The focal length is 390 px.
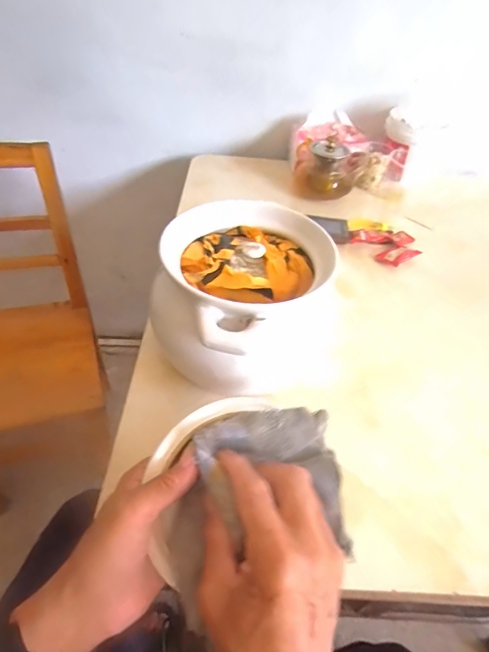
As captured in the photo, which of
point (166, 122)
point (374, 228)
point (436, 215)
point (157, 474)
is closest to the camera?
point (157, 474)

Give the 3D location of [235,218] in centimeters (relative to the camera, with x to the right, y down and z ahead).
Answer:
(-1.0, -12.3, 45.5)

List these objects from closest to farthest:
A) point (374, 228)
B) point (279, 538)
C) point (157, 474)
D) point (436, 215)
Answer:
point (279, 538) → point (157, 474) → point (374, 228) → point (436, 215)

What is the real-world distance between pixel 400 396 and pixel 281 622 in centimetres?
30.9

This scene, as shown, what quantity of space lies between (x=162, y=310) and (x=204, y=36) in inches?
25.42

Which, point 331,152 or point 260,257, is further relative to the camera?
point 331,152

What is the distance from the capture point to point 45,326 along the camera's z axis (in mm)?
890

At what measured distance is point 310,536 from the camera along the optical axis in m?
0.242

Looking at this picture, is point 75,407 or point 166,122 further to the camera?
point 166,122

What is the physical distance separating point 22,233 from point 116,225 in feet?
0.829

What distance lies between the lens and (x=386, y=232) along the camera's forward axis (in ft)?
2.225

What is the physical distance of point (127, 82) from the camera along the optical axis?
0.835 metres

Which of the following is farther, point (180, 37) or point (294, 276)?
point (180, 37)

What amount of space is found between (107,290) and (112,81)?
0.573 m

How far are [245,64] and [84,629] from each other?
0.921 meters

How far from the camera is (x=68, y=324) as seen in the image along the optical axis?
89.9 centimetres

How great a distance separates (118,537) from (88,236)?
918 millimetres

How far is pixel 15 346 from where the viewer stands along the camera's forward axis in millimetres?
842

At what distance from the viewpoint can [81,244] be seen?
105.4 centimetres

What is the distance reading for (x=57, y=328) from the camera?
889 mm

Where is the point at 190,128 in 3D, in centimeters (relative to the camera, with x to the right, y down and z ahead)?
(-13.1, -48.0, 95.9)

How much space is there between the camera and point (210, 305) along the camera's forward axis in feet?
1.146

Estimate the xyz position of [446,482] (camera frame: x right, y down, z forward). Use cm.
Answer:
(20.9, 16.2, 40.8)
